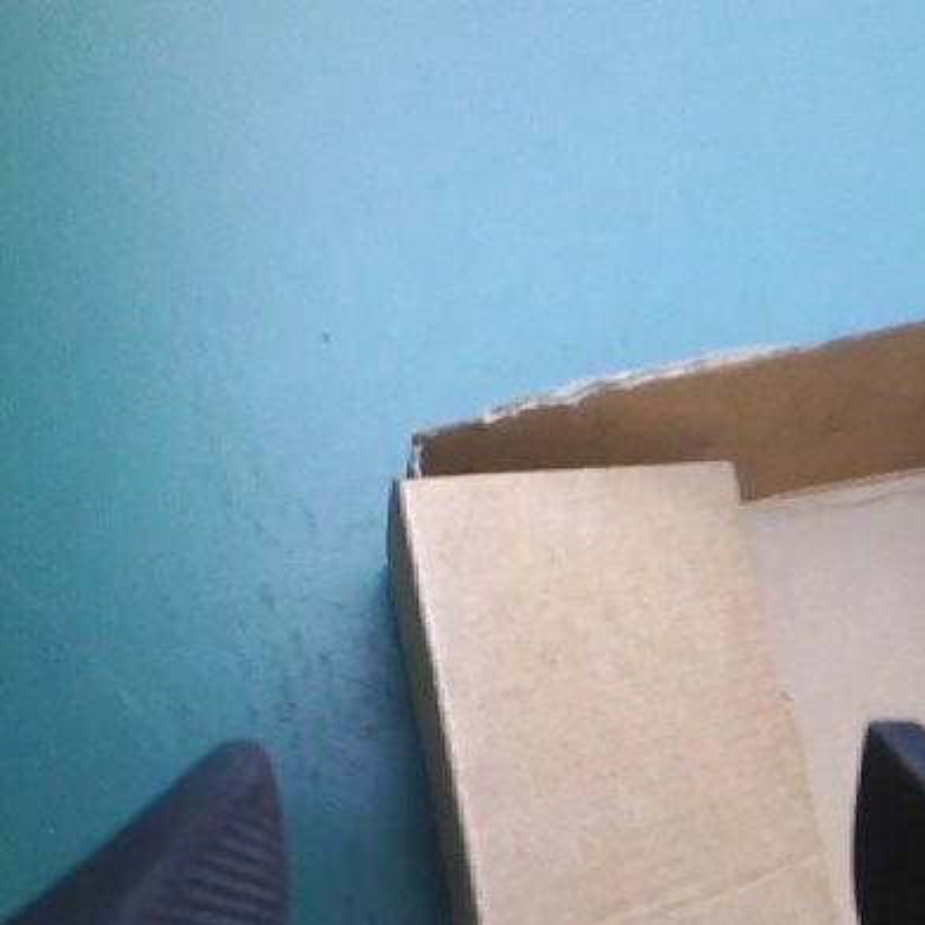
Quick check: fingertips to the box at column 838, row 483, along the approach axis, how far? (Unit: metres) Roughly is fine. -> 0.25 m
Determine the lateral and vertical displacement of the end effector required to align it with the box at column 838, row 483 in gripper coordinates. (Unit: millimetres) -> right by 90 mm, down by 53 mm
